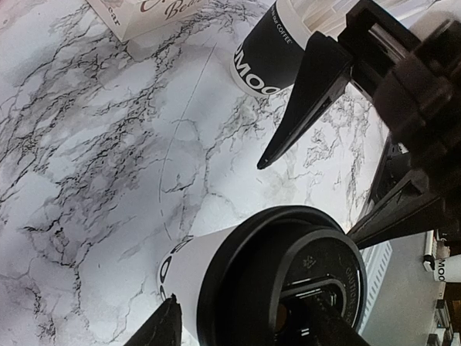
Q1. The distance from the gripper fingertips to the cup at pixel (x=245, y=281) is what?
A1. about 1.9 cm

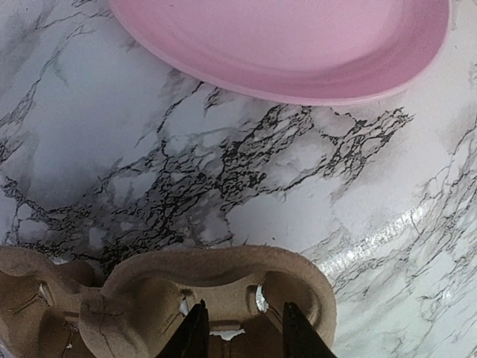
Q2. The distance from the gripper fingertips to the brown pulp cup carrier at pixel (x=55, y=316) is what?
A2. about 15.3 cm

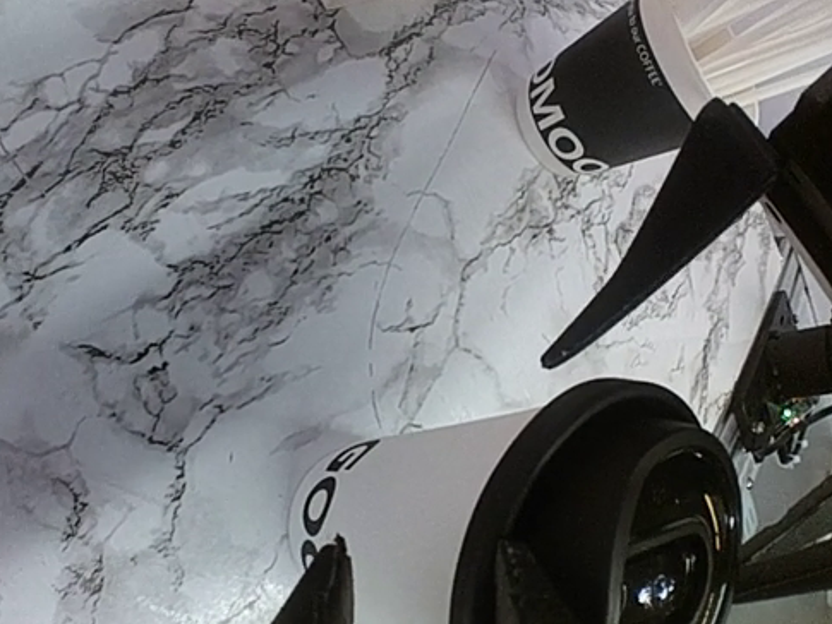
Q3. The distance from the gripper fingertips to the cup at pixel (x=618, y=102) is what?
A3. about 22.4 cm

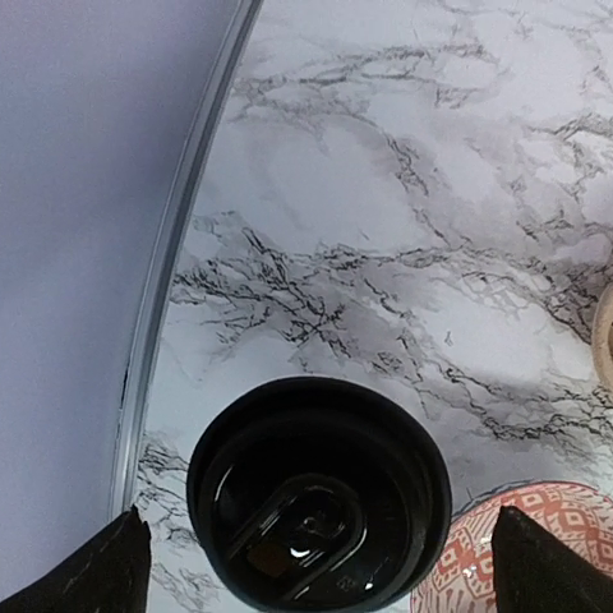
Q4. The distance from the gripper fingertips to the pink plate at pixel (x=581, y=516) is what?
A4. about 15.9 cm

